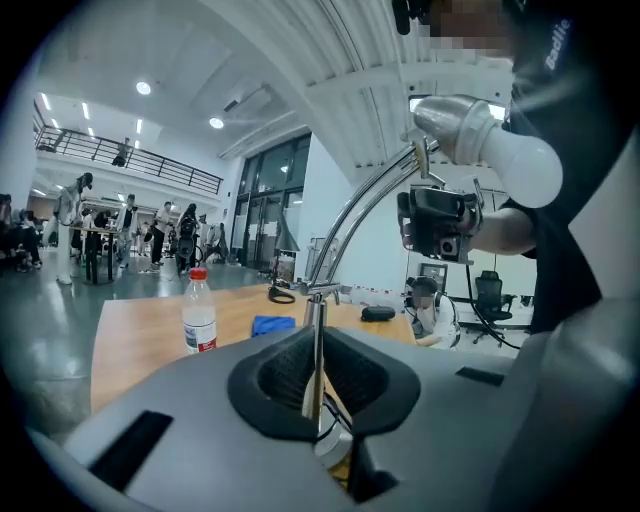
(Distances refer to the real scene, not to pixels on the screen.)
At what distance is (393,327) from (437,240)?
0.544 m

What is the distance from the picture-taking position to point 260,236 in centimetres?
465.3

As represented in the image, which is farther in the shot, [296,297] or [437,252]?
[296,297]

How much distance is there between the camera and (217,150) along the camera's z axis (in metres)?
4.851

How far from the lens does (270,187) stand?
4630 millimetres

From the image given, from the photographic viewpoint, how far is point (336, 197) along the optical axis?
3.214 metres

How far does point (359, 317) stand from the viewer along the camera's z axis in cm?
68.2

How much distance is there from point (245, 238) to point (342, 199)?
3.681 m

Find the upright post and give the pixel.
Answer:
[316, 321]

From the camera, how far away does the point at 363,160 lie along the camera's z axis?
8.614 feet

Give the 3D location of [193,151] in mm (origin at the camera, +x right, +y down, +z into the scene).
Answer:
(-4771, -3872, 4045)

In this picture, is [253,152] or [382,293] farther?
[253,152]

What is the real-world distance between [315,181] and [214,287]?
3.223 meters

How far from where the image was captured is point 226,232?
5210mm

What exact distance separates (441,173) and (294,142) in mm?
4448

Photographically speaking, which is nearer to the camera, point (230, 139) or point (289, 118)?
point (289, 118)

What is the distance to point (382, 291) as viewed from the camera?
8.388ft

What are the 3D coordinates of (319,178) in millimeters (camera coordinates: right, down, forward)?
(-6, -1822, 3431)
